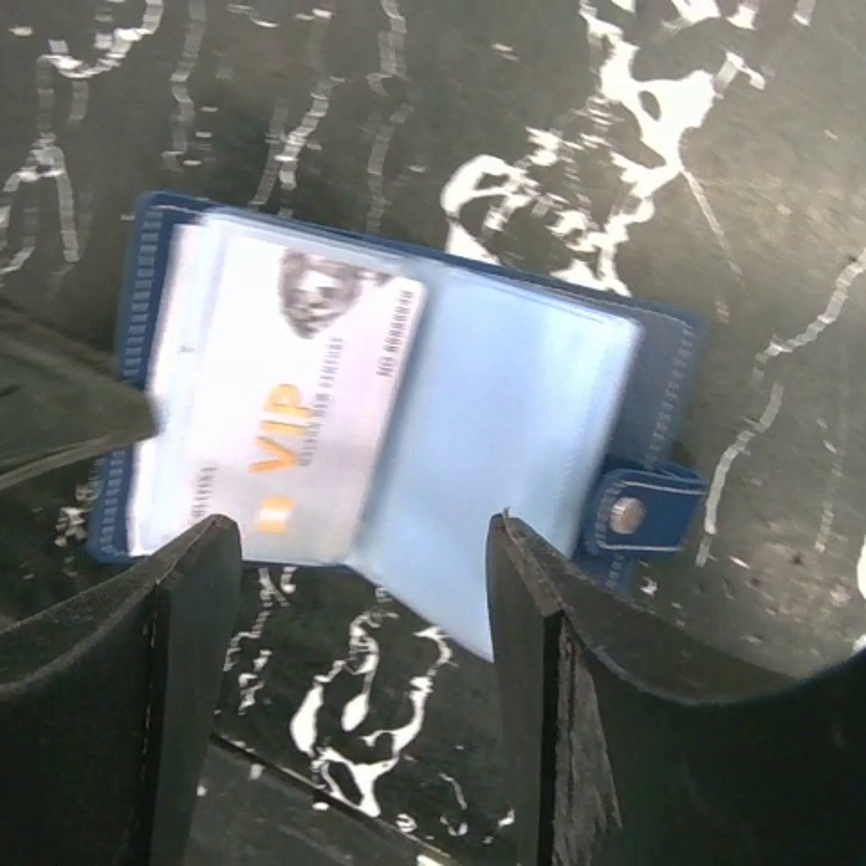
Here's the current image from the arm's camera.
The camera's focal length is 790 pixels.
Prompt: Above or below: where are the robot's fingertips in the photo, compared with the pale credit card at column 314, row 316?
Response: Below.

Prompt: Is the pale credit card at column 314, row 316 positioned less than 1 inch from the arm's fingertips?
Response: No.

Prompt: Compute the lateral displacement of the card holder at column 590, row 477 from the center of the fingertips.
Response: Right 2.2 inches.

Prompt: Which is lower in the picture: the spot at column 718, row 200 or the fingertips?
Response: The fingertips.

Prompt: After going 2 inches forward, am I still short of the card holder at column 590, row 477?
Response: No.

